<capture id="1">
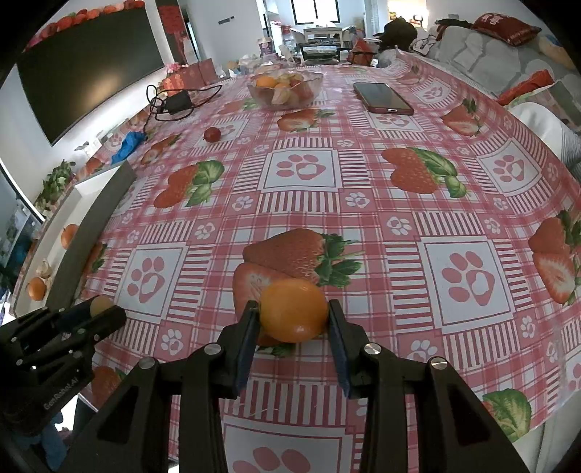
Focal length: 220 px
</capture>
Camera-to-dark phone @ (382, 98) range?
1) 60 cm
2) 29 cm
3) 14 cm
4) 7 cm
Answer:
2
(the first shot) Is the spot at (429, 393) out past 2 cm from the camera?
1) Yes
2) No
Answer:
1
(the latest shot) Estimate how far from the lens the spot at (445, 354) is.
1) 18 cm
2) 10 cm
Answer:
2
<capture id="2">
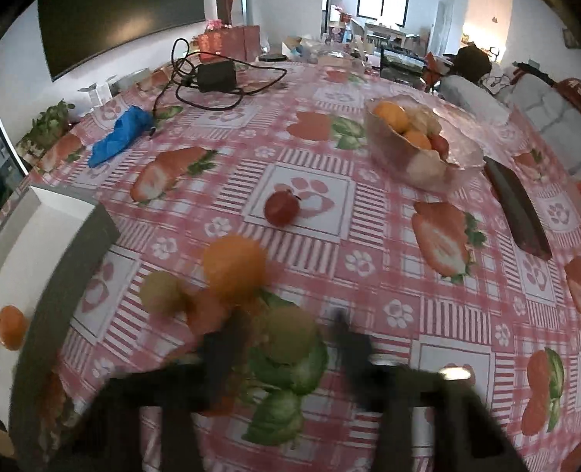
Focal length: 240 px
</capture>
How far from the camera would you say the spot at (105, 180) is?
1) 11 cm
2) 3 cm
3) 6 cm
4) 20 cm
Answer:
4
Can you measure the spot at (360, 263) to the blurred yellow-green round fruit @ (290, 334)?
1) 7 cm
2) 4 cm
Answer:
1
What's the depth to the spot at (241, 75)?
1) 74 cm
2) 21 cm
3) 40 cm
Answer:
3
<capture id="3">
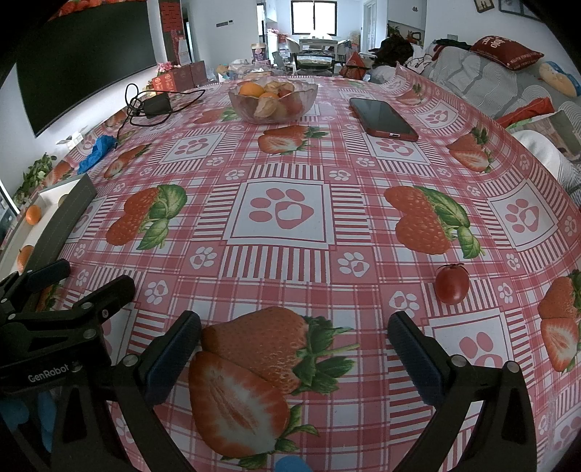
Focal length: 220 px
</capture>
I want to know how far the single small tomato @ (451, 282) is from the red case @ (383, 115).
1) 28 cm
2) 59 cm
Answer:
1
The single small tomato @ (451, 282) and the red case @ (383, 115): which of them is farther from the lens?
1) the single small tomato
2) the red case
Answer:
2
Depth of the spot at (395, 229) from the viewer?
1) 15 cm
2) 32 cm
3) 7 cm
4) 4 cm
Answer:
1
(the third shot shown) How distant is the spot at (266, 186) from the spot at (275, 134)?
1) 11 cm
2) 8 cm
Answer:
1
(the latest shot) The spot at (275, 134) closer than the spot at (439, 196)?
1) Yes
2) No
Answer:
2
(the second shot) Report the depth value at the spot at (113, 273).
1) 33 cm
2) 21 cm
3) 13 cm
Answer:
3
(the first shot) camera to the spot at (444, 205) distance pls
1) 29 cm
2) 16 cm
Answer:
2
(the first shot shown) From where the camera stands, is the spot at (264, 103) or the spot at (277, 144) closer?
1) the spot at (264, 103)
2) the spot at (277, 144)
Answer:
2
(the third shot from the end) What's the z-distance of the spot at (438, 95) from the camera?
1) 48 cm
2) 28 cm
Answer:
2
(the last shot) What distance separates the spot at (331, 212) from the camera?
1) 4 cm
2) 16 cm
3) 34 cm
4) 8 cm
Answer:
2
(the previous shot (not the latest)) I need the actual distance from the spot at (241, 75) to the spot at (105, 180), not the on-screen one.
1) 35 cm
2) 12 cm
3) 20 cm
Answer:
1
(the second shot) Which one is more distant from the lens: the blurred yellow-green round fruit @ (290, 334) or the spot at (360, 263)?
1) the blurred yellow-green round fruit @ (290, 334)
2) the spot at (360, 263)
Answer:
2
